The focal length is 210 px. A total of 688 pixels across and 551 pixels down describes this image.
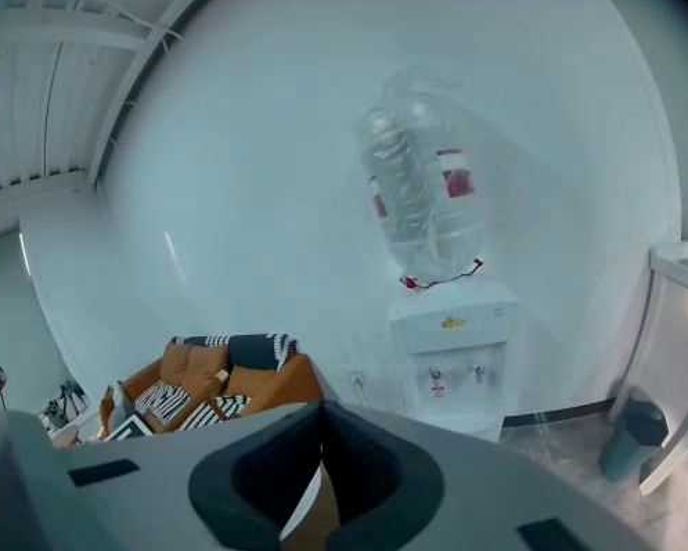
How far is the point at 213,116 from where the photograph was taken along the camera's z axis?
81.8 centimetres

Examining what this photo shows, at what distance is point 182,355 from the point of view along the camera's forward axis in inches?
51.95

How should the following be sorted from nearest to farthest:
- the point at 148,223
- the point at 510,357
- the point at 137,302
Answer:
the point at 510,357 → the point at 148,223 → the point at 137,302

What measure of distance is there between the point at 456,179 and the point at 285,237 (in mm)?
673

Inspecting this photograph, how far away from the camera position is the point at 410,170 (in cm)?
42.7

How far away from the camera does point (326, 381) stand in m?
1.05

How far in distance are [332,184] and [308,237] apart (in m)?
0.23

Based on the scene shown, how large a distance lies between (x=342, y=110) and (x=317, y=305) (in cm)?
77.5

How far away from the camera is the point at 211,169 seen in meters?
0.91

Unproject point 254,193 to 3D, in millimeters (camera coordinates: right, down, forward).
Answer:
(-394, -378, 864)

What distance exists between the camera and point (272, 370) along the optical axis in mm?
987

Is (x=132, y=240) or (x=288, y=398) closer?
(x=288, y=398)

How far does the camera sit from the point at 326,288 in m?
0.88

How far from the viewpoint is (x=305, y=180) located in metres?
0.77

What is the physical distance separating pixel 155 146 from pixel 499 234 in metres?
1.98

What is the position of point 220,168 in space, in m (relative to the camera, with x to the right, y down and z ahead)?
(-0.593, -0.549, 0.887)

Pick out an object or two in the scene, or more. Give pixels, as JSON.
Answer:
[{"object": "slit", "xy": [314, 522]}]

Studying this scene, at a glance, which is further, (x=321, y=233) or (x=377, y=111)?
(x=321, y=233)
